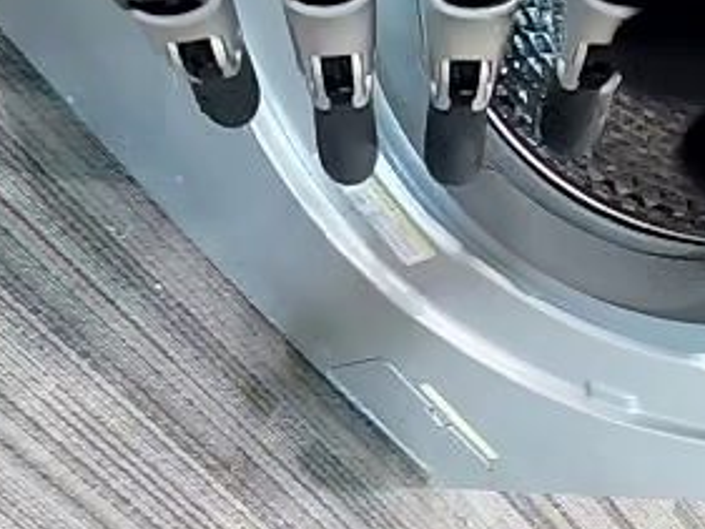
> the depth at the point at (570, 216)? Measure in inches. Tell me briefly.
The point at (570, 216) has a depth from the camera of 16.6 inches.
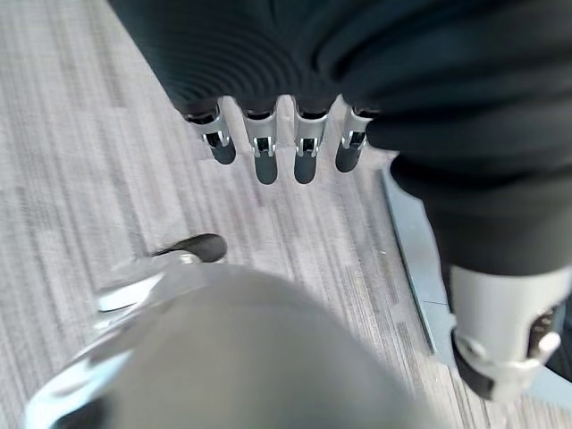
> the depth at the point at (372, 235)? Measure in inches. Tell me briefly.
The point at (372, 235) has a depth from the camera of 28.4 inches.
